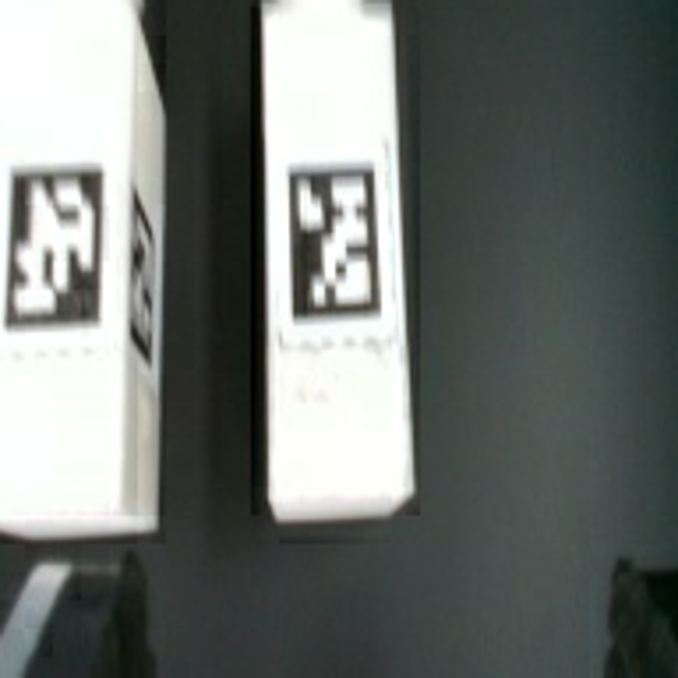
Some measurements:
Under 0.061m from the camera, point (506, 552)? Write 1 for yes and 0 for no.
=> 0
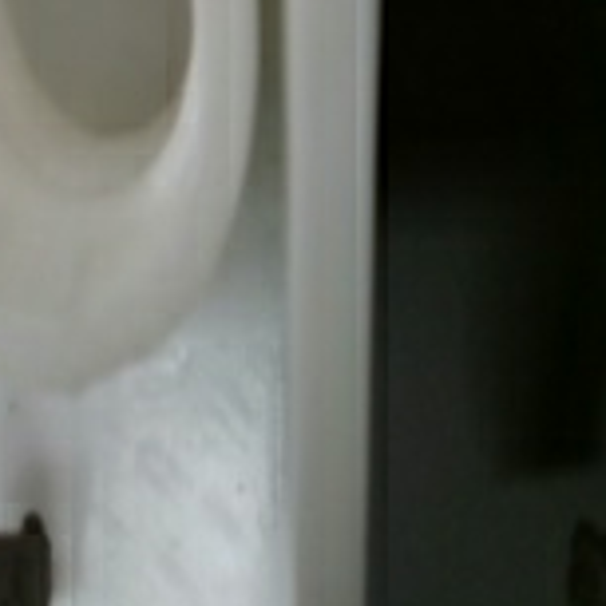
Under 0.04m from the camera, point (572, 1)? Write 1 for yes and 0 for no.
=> 0
